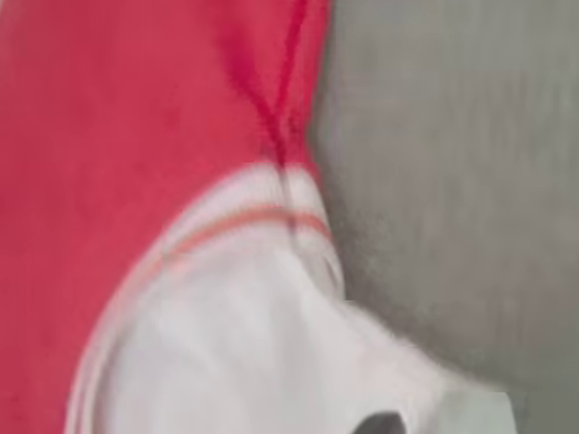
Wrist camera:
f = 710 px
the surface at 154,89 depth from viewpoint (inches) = 7.6
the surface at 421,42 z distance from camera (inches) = 6.6
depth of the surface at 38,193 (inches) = 8.1
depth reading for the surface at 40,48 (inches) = 8.3
